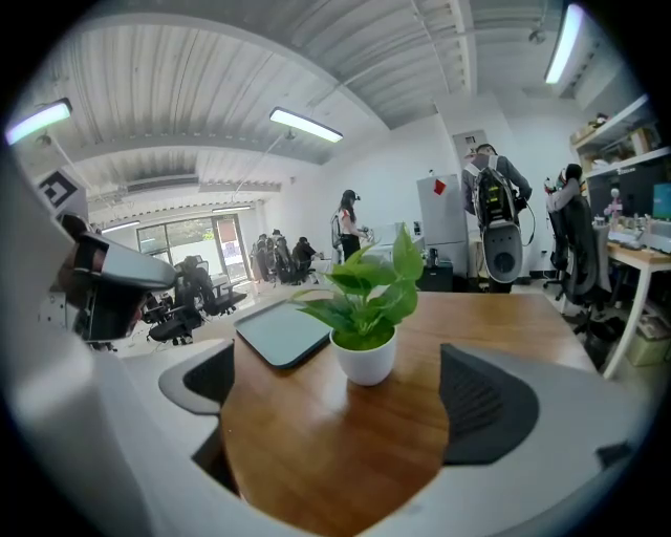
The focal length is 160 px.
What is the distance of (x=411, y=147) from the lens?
7.064 feet

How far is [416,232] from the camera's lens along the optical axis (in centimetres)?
243.9

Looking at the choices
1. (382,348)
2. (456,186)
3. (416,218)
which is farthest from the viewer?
(416,218)

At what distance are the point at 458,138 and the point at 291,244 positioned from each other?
4.595m

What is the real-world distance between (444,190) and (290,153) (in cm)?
291.4

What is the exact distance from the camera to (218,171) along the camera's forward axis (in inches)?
106.29

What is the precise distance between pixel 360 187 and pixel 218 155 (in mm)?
2833

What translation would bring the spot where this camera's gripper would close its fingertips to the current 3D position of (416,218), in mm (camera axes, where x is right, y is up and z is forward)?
(1382, 850, 2311)

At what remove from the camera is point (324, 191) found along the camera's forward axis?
3551 mm

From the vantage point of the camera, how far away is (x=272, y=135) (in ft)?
7.259

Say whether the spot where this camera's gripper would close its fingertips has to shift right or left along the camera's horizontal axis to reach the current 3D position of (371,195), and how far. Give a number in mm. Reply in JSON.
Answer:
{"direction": "right", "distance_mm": 714}

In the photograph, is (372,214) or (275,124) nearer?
(275,124)

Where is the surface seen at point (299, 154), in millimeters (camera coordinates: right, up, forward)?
(-767, 2419, 2971)

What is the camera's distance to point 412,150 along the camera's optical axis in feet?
7.081

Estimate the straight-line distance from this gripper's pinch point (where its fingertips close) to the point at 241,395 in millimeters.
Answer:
252

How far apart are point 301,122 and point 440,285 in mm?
2600

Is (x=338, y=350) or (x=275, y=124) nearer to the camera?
(x=338, y=350)

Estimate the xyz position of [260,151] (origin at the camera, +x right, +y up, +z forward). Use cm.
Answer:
(-133.2, 205.9, 231.8)

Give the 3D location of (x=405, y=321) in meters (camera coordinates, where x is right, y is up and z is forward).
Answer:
(0.174, -0.136, 0.358)

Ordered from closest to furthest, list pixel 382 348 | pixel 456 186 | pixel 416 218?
pixel 382 348 → pixel 456 186 → pixel 416 218

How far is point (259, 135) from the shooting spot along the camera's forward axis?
210.3 cm

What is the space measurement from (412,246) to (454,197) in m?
2.157

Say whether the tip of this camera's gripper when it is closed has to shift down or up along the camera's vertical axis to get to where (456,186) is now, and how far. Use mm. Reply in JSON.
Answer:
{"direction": "up", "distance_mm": 1038}

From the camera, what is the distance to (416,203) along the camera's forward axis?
7.741ft

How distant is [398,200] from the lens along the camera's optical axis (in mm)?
2539

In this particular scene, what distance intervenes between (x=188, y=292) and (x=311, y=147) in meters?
3.423
